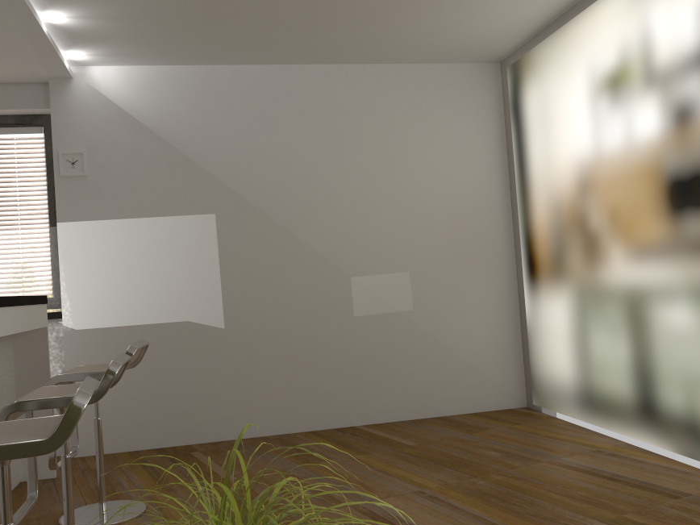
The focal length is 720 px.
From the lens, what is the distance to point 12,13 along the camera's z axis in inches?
152

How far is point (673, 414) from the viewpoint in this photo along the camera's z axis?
3.83 m

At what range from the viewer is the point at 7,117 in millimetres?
5232

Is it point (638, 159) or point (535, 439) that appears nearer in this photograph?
point (638, 159)

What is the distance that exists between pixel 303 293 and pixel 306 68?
5.59 ft

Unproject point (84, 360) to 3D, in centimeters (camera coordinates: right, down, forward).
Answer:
(-186, 69, 502)

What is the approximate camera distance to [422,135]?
558cm

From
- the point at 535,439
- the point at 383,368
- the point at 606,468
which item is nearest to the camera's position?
the point at 606,468

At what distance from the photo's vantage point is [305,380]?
17.4 ft

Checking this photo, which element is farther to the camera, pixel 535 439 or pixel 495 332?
pixel 495 332

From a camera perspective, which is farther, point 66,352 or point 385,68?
point 385,68

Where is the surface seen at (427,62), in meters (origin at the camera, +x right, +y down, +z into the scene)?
(0.60, -1.56, 5.59)

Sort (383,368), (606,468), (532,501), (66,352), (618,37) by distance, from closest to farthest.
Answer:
(532,501) → (606,468) → (618,37) → (66,352) → (383,368)

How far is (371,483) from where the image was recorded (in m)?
3.84

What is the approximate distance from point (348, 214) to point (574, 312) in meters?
1.79

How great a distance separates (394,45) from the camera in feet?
16.8

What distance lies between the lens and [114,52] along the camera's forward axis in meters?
4.85

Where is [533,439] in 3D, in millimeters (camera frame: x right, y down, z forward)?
(1167, 1128, 4556)

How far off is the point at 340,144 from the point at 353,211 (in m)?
0.52

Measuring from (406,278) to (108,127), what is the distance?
2455mm

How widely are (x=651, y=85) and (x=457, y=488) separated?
2.36 meters

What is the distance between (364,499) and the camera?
3563mm
